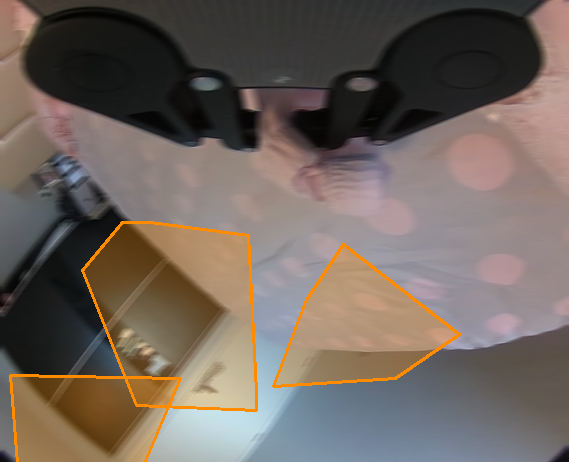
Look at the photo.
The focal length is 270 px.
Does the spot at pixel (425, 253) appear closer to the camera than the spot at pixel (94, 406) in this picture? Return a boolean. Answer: True
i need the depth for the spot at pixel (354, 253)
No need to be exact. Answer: 44 centimetres.
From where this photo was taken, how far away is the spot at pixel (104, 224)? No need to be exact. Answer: 202 centimetres.
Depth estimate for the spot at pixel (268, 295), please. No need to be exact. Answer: 83 centimetres.
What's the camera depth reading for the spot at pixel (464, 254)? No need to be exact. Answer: 30 centimetres.
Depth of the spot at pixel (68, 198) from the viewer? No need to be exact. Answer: 166 centimetres.
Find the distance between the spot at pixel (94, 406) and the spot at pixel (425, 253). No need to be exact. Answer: 258 centimetres.
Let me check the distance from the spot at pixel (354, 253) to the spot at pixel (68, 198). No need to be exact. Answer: 226 centimetres.
